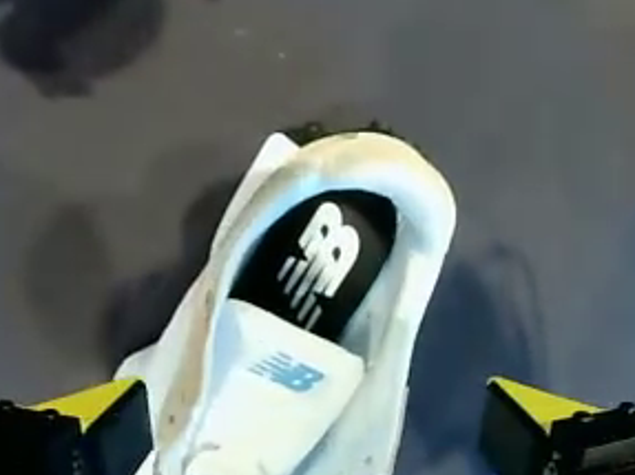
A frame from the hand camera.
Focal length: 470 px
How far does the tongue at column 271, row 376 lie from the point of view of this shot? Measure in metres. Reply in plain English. About 0.172 m from the camera.
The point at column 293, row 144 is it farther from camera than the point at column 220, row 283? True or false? True.
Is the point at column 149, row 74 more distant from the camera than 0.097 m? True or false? True.
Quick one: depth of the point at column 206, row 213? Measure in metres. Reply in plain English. It's about 0.249 m away.
